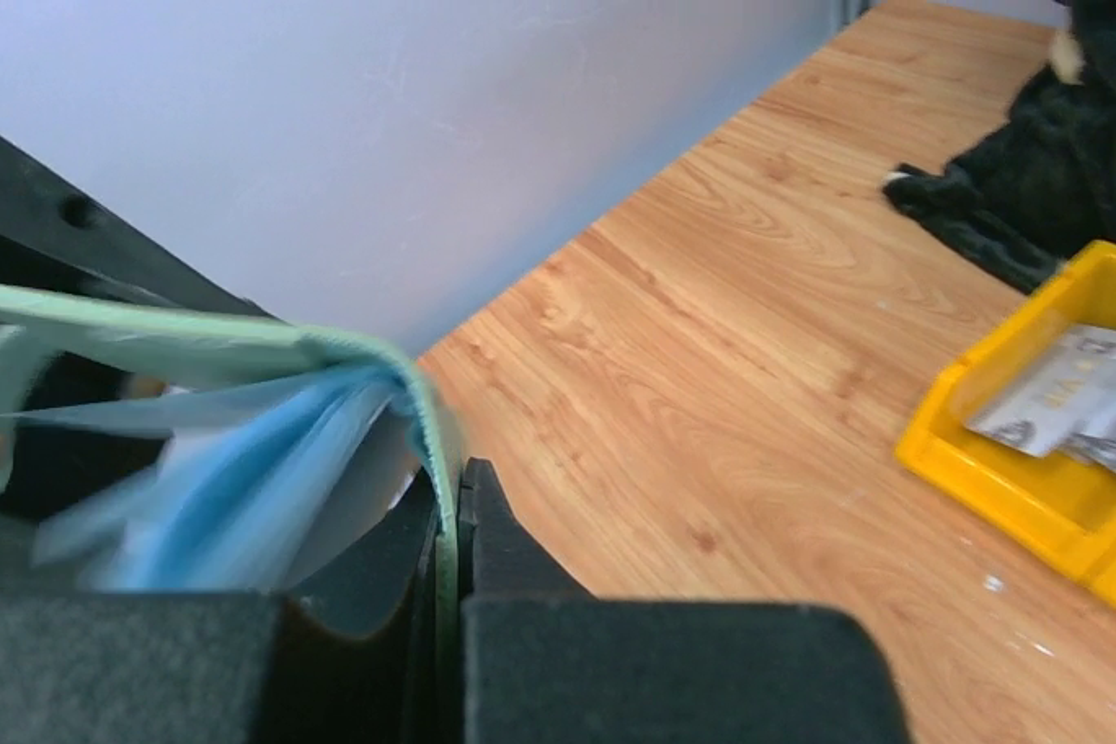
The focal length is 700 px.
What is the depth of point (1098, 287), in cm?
45.0
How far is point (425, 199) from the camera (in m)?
0.666
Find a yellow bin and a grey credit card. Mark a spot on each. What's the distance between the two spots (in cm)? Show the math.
Yellow bin: pixel (1064, 506), depth ~ 43.2 cm
Grey credit card: pixel (1059, 395), depth ~ 44.6 cm
Offset across the image ~ 6.9 cm
Depth offset = 44.6 - 43.2 = 1.4 cm
Distance = sqrt(offset across the image**2 + depth offset**2) = sqrt(6.9**2 + 1.4**2) = 7.0 cm
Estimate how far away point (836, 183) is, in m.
0.652
